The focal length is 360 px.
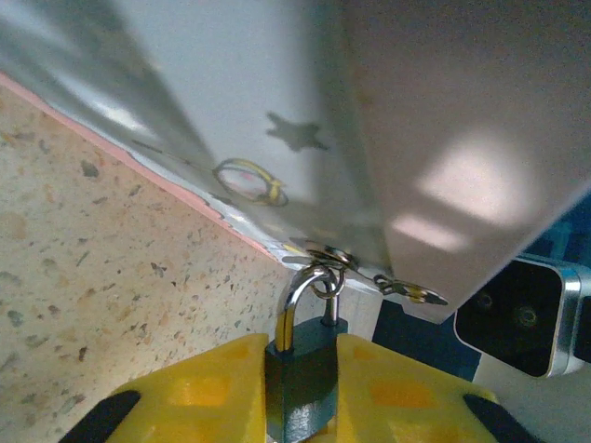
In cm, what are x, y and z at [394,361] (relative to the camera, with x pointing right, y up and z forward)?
(2.0, -2.9, 7.5)

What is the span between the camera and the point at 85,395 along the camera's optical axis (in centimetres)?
8.6

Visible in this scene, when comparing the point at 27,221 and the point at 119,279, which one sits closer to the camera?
the point at 27,221

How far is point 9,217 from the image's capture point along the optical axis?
0.202ft

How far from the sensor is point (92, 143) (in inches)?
2.80

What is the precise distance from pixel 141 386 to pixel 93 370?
30 millimetres

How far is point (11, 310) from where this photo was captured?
6.6 cm

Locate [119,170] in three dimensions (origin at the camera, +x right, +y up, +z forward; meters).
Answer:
(-0.039, 0.011, 0.079)

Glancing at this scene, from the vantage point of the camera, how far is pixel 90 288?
0.262 feet

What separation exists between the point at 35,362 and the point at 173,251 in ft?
0.131

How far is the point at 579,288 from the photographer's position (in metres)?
0.125

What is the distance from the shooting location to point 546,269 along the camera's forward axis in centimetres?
13.2

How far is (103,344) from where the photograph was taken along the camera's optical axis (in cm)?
8.7

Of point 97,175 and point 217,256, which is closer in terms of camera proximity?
point 97,175

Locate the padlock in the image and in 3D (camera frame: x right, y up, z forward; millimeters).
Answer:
[306,394], at (3, -42, 88)

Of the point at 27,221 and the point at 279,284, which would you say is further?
the point at 279,284

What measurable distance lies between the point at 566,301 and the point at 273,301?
117 millimetres
